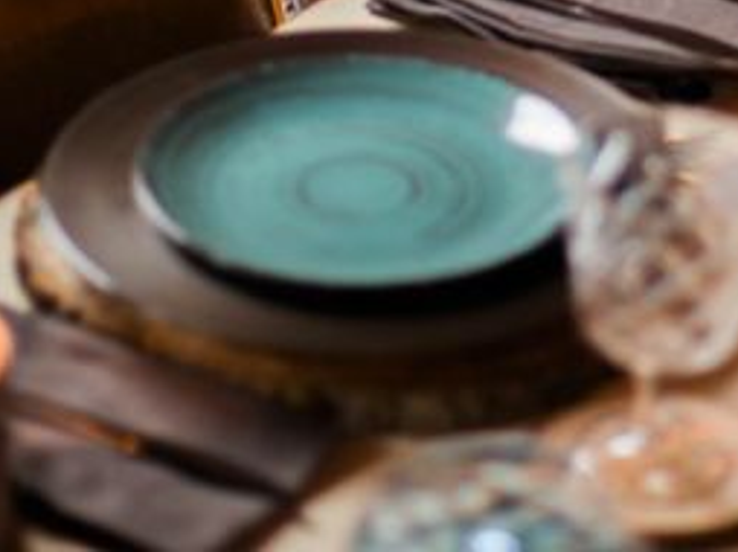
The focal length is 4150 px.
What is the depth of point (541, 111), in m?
2.095
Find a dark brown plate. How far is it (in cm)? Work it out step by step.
Location: (294, 318)
Opposite edges: (45, 201), (556, 242)
Span in pixels = √((556 − 45)² + (242 − 201)²) = 513 px
Actual span ≈ 24.2 cm
Depth = focal length × actual span ÷ span in pixels = 4150 × 24.2 ÷ 513 = 195.8 cm
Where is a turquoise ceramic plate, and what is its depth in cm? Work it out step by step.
Location: (358, 175)
Opposite edges: (138, 181), (556, 164)
Span in pixels = √((556 − 138)² + (181 − 164)²) = 418 px
Actual span ≈ 20.6 cm
Depth = focal length × actual span ÷ span in pixels = 4150 × 20.6 ÷ 418 = 204.5 cm
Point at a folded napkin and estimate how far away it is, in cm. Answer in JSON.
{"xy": [576, 7], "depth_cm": 223.6}
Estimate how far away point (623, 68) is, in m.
2.179
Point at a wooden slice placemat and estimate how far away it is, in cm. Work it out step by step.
Location: (323, 376)
Opposite edges: (27, 289), (562, 405)
Span in pixels = √((562 − 27)² + (405 − 289)²) = 547 px
Actual span ≈ 25.2 cm
Depth = focal length × actual span ÷ span in pixels = 4150 × 25.2 ÷ 547 = 191.2 cm
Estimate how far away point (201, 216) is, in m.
2.000
